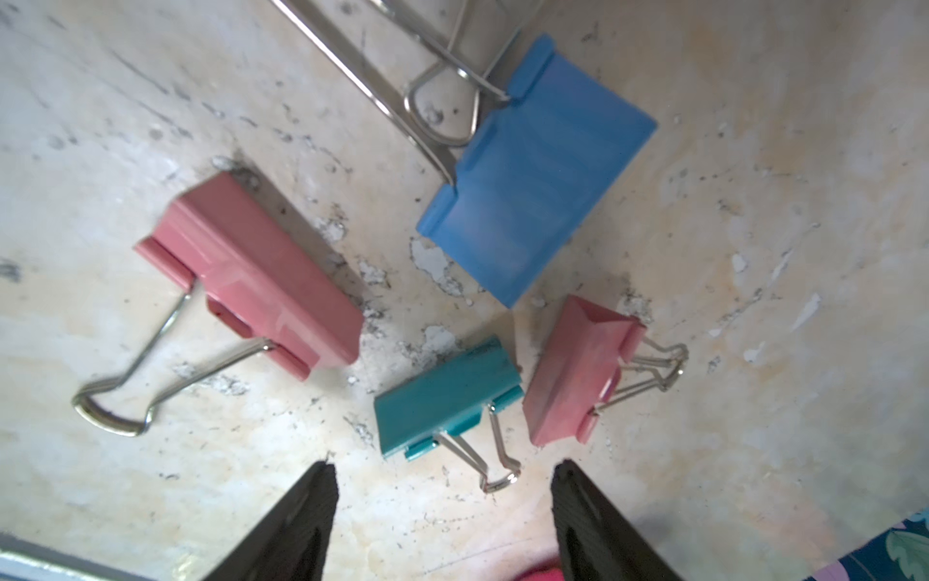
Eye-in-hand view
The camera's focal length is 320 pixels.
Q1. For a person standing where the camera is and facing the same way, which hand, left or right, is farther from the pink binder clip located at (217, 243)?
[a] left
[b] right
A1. [b]

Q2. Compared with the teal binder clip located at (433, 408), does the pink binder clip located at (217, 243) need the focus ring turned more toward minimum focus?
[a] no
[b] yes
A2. [b]

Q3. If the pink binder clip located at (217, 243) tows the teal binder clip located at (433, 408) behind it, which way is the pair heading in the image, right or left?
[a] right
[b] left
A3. [b]

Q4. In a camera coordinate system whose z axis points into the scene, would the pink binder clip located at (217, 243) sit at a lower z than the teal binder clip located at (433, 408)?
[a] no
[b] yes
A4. [b]

